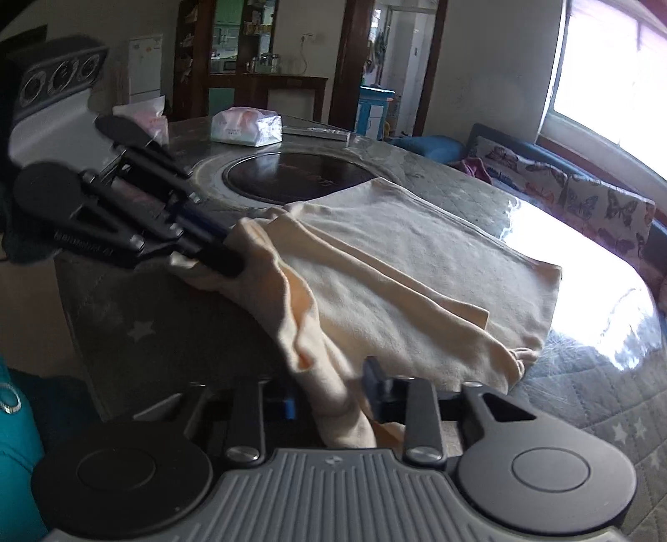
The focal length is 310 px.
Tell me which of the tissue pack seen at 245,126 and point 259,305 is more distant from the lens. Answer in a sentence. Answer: My answer is the tissue pack seen at 245,126.
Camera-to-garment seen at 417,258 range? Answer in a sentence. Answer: I'd say 27.7 cm.
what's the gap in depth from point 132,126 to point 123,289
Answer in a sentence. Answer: The gap is 3.4 cm.
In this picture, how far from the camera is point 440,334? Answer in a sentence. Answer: It's 18.7 cm away.
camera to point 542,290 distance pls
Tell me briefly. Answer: 26.4 cm from the camera.
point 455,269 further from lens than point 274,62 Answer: no
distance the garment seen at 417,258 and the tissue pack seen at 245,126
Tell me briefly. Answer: Best guess: 42.2 cm.
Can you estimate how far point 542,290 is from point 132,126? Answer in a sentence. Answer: They're about 39.1 cm apart.
